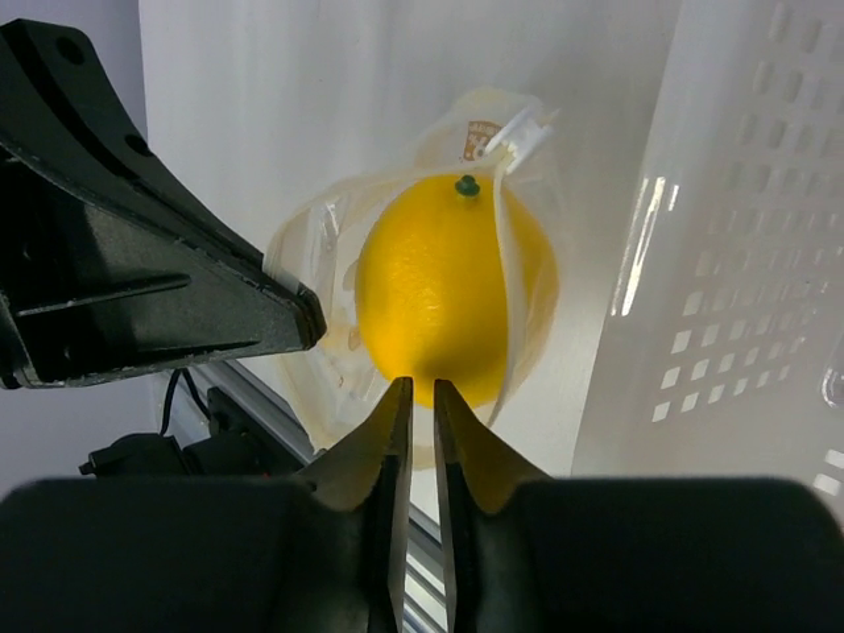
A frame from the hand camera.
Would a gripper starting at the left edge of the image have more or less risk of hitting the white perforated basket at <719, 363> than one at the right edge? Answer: Less.
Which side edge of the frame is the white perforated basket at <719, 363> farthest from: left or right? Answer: Left.
